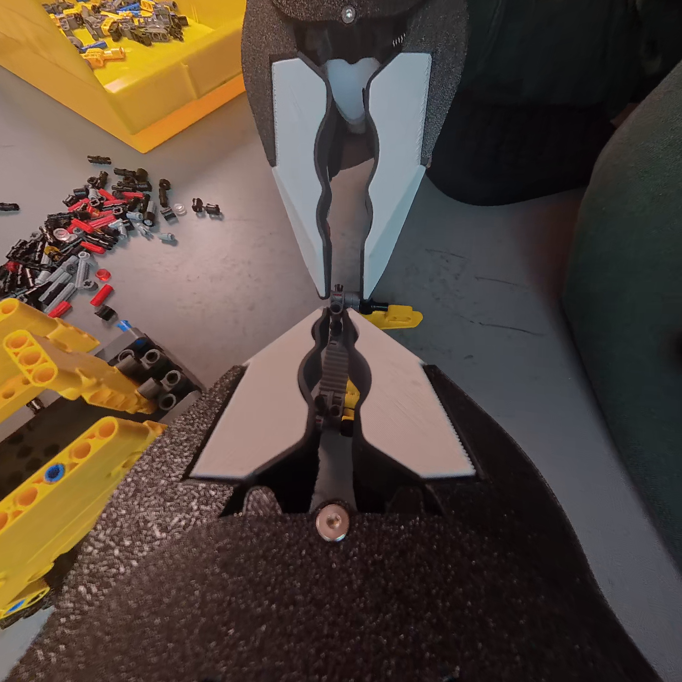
1. Compare the depth of the spot at pixel (190, 445) and the spot at pixel (69, 652). Which is farther?
A) the spot at pixel (190, 445) B) the spot at pixel (69, 652)
A
2. distance from camera to the spot at pixel (158, 295)?
A) 19 centimetres B) 40 centimetres C) 82 centimetres
A
3. How far into the scene is the spot at pixel (172, 342), counting from the camera?
A) 18 centimetres B) 10 centimetres
A
4. Between the spot at pixel (467, 260) and the spot at pixel (158, 295), how far is it?
A) 5 centimetres B) 22 centimetres C) 10 centimetres
B
5. I want to know how far the spot at pixel (69, 652) is from the spot at pixel (76, 318).
A) 32 centimetres B) 20 centimetres C) 13 centimetres
B
6. What's the difference between how far the spot at pixel (558, 204) is and how far the spot at pixel (76, 318) is from the camera?
A) 6 centimetres B) 9 centimetres
A
